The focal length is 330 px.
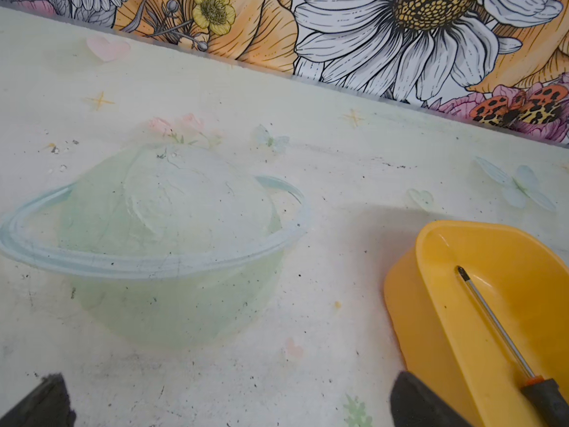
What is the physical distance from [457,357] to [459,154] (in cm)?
36.4

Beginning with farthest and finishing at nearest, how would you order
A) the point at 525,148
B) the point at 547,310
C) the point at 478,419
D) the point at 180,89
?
the point at 525,148, the point at 180,89, the point at 547,310, the point at 478,419

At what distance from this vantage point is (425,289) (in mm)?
265

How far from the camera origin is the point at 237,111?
15.98 inches

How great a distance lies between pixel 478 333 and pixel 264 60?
0.418 meters

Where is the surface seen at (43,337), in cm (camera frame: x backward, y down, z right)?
(-20.3, 8.0, -16.5)

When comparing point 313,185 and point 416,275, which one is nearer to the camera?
point 416,275

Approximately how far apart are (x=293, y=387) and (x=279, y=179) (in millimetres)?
194

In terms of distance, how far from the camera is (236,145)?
372 millimetres

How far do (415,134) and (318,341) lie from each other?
35.4 centimetres

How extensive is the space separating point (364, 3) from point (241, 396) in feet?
1.527

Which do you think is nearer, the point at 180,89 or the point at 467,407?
the point at 467,407

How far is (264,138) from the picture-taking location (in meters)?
0.396

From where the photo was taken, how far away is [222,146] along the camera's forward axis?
0.365 m

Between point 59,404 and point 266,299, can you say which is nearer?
point 59,404

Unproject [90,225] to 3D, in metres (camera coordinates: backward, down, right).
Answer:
(-0.257, 0.010, -0.165)

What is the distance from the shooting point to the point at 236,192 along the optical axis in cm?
33.5

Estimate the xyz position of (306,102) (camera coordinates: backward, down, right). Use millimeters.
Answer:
(-466, -145, 26)

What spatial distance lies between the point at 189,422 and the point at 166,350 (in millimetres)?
47

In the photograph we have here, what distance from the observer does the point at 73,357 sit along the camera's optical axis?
0.672 ft

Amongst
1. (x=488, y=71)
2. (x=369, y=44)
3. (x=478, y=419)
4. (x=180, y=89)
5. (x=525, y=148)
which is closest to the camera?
(x=478, y=419)

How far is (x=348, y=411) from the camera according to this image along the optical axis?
0.260 meters

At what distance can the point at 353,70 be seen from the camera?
0.535 m
